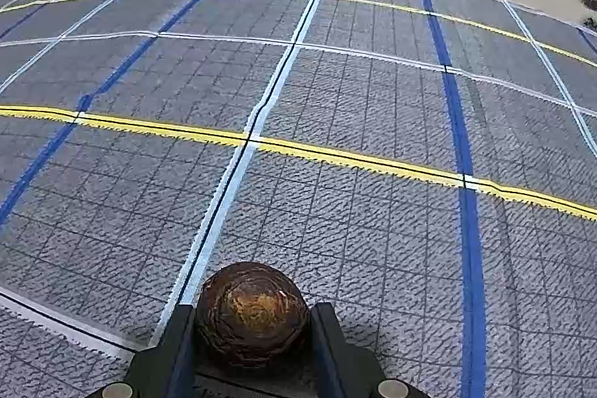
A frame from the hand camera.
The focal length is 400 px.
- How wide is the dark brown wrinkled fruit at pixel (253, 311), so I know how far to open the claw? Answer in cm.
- Around 3.1 centimetres
